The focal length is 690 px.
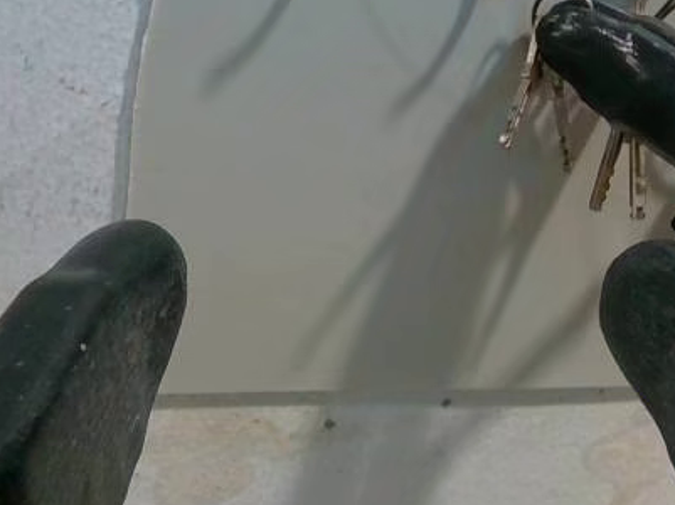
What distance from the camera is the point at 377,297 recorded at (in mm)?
270

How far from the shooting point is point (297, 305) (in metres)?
0.26

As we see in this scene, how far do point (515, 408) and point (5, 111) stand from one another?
0.24m

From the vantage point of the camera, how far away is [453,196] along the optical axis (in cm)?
26.1

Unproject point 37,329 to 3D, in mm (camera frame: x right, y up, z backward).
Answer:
(-29, -7, -68)

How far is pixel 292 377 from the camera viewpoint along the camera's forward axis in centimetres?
27.5

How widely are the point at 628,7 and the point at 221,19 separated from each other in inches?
6.02

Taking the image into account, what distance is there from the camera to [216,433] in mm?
276

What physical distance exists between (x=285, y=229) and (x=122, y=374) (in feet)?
0.56

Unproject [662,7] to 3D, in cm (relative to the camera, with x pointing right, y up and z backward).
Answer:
(11.8, 8.9, -23.9)

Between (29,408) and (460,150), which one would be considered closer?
(29,408)

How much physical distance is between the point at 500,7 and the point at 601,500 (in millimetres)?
265

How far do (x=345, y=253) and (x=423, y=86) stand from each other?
0.222ft

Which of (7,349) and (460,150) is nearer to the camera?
(7,349)

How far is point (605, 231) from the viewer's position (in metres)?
0.29

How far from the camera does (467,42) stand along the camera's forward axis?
238mm

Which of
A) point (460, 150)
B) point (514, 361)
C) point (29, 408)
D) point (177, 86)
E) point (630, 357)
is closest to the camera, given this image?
point (29, 408)

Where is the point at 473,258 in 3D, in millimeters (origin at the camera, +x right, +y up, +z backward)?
(55, -2, -275)

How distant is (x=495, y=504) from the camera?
1.121ft

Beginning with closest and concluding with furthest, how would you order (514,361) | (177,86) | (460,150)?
1. (177,86)
2. (460,150)
3. (514,361)

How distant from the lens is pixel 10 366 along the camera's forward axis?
0.207 ft

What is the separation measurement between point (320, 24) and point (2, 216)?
0.12 m

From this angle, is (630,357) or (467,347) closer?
(630,357)
